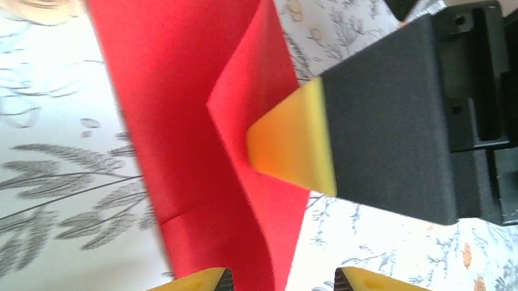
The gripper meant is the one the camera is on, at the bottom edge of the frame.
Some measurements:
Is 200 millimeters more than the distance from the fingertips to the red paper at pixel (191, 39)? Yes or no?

yes

